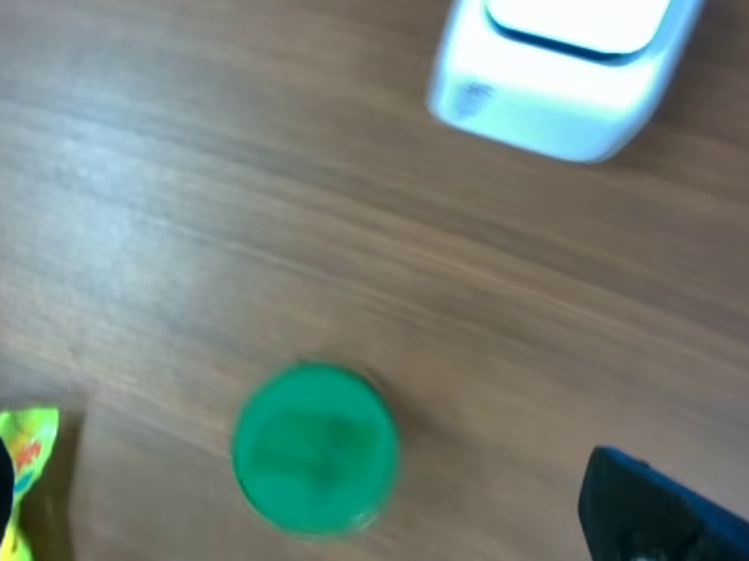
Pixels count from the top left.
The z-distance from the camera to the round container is 0.234 meters.
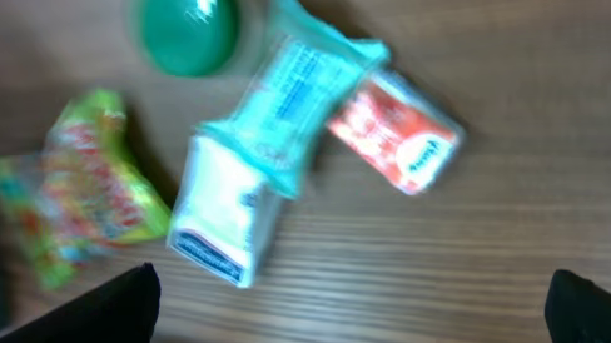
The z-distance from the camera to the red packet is 0.254 meters.
